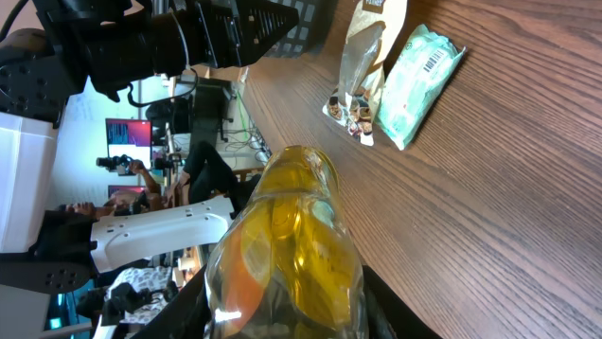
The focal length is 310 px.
**Looking at this photo, what's the depth of the point at (367, 18)? Give it in cm. Tell me briefly.**
39.2 cm.

**At what distance from the camera does the point at (194, 39) appear? Give it in cm. Tell me briefly.**
Depth: 31.1 cm.

**Is the point at (491, 168) more distant from the camera than 58 cm? Return a boolean.**
false

**Can you tell how far the point at (584, 25) is from the camera? Give it in cm. Tell me briefly.**
The point at (584, 25) sits about 23.9 cm away.

